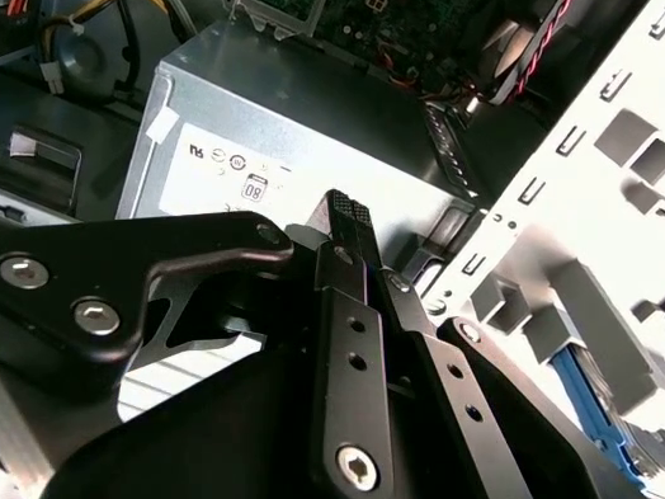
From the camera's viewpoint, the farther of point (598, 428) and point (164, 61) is point (598, 428).
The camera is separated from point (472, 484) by 3 in.
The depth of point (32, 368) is 3 in.
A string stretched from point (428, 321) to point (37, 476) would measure 3 in.
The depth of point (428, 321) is 5 in.
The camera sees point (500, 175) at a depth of 9 in.
